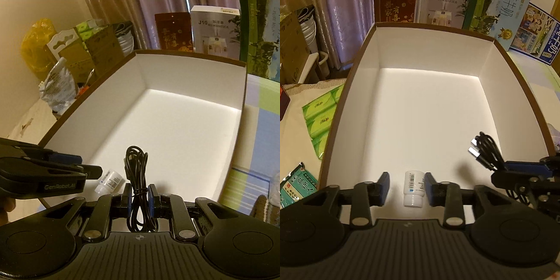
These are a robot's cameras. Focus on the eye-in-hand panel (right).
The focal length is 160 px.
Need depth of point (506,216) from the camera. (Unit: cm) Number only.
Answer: 5.8
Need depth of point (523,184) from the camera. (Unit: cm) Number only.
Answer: 11.4
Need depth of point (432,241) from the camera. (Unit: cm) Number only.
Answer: 5.0
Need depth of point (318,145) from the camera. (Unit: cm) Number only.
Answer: 41.9
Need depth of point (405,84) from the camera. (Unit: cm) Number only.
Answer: 31.2
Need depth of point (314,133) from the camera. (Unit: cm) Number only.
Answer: 43.2
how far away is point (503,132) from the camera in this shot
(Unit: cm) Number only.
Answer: 26.1
